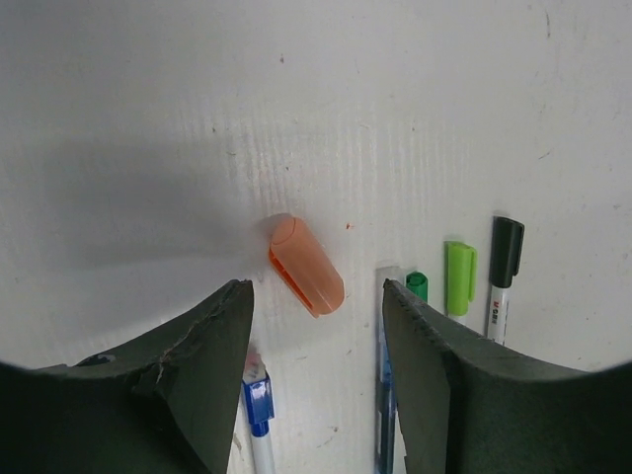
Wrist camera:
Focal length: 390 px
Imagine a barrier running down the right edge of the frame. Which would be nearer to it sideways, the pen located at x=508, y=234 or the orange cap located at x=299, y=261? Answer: the pen
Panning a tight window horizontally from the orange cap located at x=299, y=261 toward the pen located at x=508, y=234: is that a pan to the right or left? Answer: right
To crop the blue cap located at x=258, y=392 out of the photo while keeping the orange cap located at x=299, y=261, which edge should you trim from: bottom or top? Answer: bottom
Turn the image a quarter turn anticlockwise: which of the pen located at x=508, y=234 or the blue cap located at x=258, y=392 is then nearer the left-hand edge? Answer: the pen
